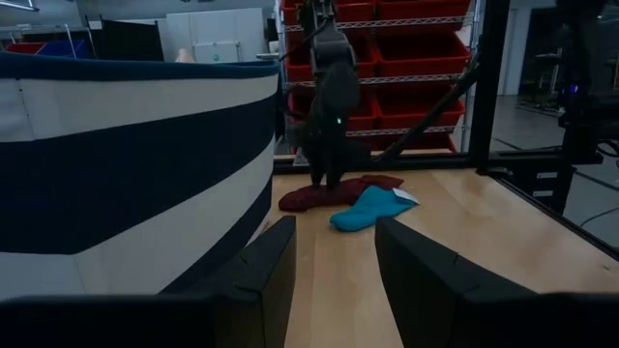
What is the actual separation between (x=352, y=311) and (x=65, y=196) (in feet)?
0.895

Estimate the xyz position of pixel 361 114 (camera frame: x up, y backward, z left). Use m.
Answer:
(0.417, -2.080, -0.327)

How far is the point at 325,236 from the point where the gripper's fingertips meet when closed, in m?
0.379

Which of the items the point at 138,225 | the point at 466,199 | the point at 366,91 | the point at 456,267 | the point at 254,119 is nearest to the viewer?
the point at 456,267

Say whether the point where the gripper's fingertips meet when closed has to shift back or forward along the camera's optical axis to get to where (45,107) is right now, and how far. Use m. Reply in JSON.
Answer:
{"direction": "forward", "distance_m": 0.036}

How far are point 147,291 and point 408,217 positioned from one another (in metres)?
0.408

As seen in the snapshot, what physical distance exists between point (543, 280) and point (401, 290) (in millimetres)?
374

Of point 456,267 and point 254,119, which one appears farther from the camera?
point 254,119

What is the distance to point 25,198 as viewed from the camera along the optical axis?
0.520 feet

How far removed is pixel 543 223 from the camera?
48.3cm

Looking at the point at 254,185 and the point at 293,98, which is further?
the point at 293,98

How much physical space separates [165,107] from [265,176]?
0.252 metres

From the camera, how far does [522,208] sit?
537mm

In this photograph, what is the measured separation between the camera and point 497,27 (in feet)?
2.083

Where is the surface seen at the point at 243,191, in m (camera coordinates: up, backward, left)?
(-0.017, -0.370, 0.081)

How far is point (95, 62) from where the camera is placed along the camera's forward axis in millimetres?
159

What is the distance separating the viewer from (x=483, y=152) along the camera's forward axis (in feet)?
2.411

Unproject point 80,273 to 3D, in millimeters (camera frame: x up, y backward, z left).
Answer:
(-55, -179, 134)

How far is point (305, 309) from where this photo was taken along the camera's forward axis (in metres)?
0.334

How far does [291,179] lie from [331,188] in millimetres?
165

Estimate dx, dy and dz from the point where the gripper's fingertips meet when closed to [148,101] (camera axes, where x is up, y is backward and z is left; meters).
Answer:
(0.066, -0.083, 0.111)

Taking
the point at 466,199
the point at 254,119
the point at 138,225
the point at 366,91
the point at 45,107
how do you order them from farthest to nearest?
the point at 366,91 → the point at 466,199 → the point at 254,119 → the point at 138,225 → the point at 45,107

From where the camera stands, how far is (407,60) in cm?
190.7

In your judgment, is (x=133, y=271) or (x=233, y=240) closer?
(x=133, y=271)

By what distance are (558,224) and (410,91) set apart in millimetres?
1766

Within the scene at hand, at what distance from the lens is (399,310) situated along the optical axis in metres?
0.087

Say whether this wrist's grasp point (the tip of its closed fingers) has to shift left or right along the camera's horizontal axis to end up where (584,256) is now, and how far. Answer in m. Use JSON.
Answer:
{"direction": "right", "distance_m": 0.339}
